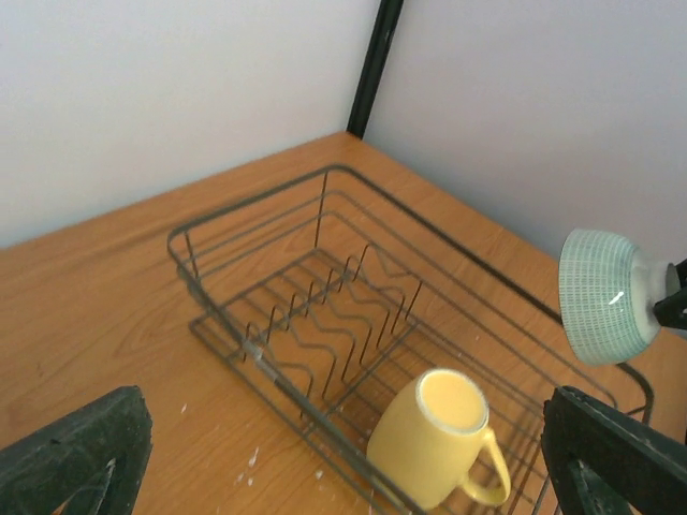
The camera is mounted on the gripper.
What's the camera's distance to the point at (x=32, y=30)? Use a full sentence. The z-distance from the camera to the point at (x=32, y=30) is 14.8in.
Straight-line distance, the point at (x=346, y=297) to the point at (x=32, y=30)? Use a full sentence. A straight line from the point at (x=346, y=297) to the point at (x=32, y=30) would be 16.2in long.
I want to know how far the point at (x=29, y=217) is from the camera. Use a full sentence. Relative to the camera, the point at (x=29, y=217) sits at a depth of 18.6in.
Is the point at (x=519, y=61) farther from the camera than the point at (x=307, y=385), or is it the other way around? Use a full sentence. Of the point at (x=519, y=61) and the point at (x=307, y=385), the one sitting further away is the point at (x=519, y=61).
Compute the depth of the point at (x=228, y=173) in camera coordinates. Use a full sentence. The point at (x=228, y=173) sits 26.1in from the camera.
